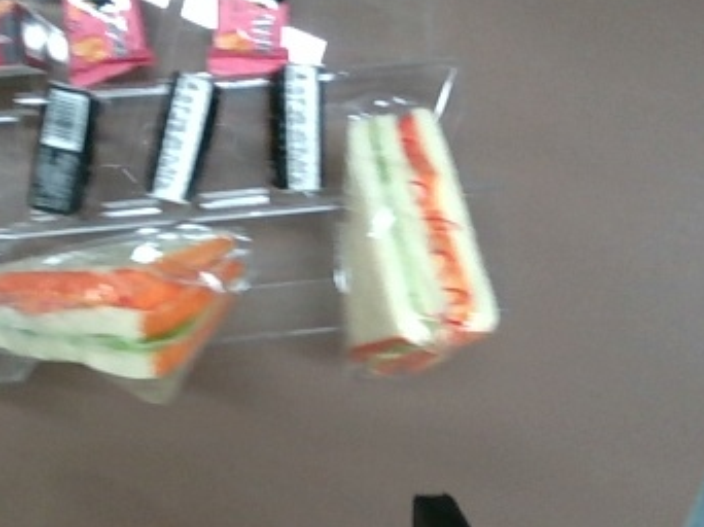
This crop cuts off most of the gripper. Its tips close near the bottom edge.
Input: Tell me the horizontal and vertical moves to align the end effector with the sandwich located at (414, 241).
Output: Right: 95mm, up: 18mm.
Input: I need the approach-axis distance from the fingertips to the sandwich located at (414, 241).
Output: Around 237mm.
